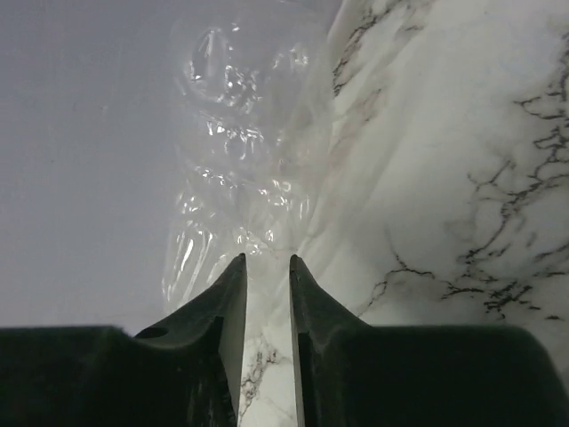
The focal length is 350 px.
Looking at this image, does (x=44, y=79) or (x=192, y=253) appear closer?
(x=44, y=79)

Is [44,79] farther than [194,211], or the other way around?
[194,211]

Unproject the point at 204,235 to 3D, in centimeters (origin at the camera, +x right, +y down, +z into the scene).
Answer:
(-5.3, 1.2, 22.4)

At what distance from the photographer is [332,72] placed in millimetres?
158

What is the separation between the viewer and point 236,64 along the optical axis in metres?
0.17

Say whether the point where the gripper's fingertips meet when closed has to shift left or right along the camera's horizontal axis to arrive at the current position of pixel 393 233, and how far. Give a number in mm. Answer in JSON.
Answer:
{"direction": "right", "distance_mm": 47}

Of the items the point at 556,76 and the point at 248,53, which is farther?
the point at 248,53

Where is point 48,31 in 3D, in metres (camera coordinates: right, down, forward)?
(-0.088, -0.068, 0.128)

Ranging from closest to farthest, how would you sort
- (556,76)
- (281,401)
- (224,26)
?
1. (556,76)
2. (224,26)
3. (281,401)

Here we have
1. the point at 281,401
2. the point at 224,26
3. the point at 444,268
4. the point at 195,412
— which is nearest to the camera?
the point at 195,412

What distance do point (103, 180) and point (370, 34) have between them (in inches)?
5.88

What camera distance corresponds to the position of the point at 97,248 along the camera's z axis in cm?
22.6

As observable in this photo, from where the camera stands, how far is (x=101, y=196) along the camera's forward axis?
193 mm

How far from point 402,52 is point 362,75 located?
0.066ft

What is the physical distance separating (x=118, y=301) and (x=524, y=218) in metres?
0.29

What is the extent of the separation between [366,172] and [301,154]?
0.04 m

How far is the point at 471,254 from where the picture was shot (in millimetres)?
111

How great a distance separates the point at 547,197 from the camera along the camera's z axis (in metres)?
0.09

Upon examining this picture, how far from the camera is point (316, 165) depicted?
171mm

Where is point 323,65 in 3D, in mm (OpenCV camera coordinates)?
(17, -71, 163)

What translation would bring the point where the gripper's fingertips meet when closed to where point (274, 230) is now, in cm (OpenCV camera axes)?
(-0.1, -1.1, 4.4)

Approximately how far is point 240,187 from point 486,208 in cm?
12.5

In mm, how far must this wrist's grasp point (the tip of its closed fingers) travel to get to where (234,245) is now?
67

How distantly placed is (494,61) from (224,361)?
0.358 feet

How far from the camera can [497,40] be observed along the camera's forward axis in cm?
10.0

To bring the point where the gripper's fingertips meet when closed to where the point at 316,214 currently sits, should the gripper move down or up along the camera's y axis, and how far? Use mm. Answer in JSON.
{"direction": "up", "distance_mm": 20}

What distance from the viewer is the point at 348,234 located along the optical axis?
0.514ft
